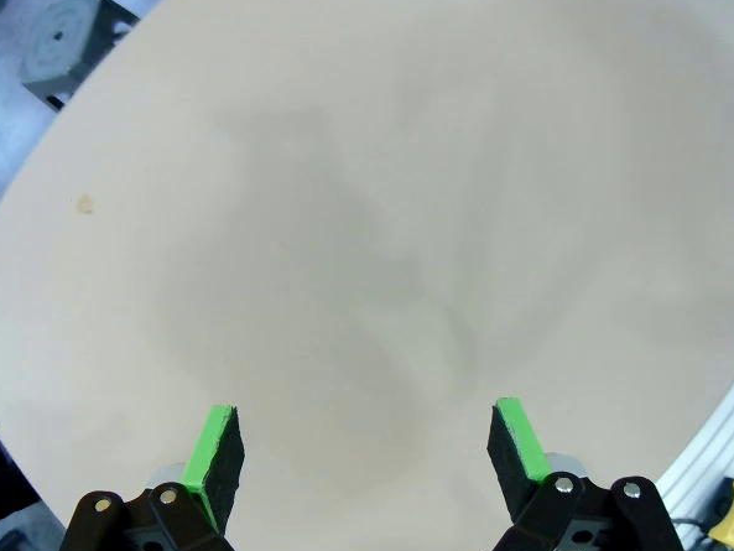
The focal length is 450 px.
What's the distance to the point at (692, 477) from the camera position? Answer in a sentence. Relative to the camera, the point at (692, 477) sits at a depth of 40.5 cm.
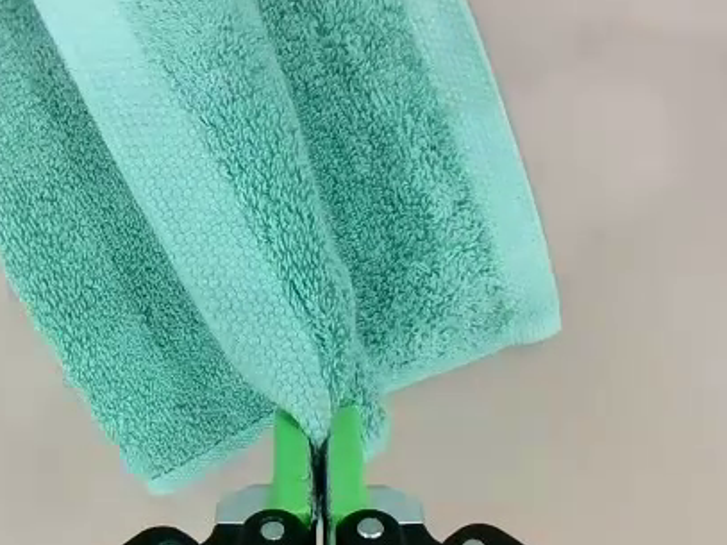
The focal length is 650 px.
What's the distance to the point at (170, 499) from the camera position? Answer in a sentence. Relative to the camera, the point at (170, 499) sits at a depth of 23.5 cm.
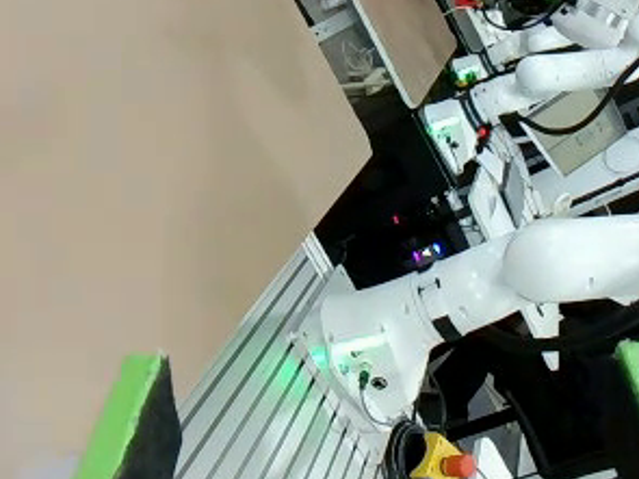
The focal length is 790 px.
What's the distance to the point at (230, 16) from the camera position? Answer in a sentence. Relative to the camera, the point at (230, 16) sits at a depth of 95.1 cm.
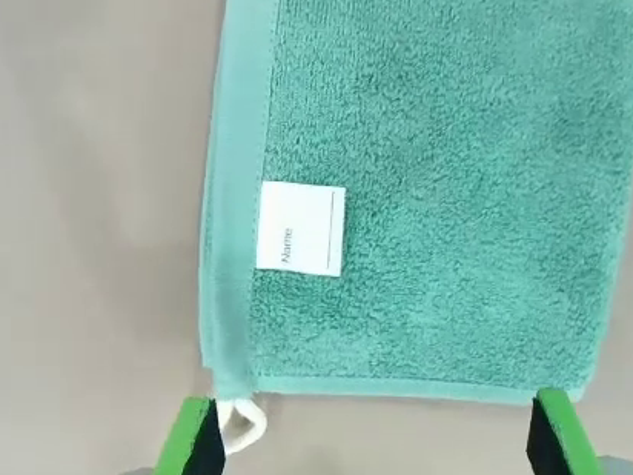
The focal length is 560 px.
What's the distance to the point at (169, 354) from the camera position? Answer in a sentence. Relative to the camera, the point at (169, 354) sits at a depth of 21.6 cm.
